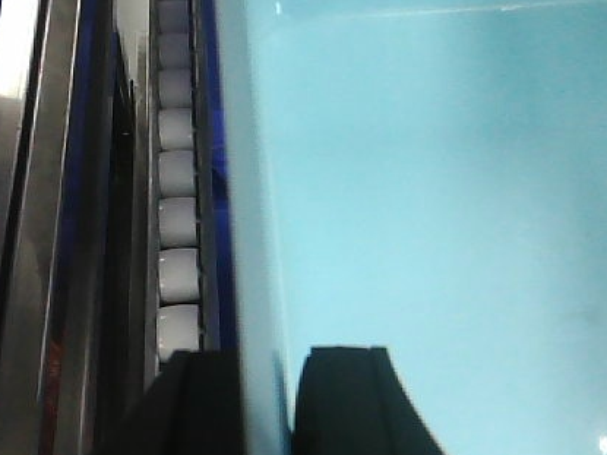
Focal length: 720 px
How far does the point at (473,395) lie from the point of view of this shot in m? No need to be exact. 0.22 m
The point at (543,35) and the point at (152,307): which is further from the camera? the point at (152,307)
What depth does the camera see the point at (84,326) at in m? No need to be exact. 0.38 m
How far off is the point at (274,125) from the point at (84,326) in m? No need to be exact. 0.18 m
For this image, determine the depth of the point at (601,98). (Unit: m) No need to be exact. 0.21 m
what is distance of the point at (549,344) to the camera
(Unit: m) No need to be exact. 0.22 m
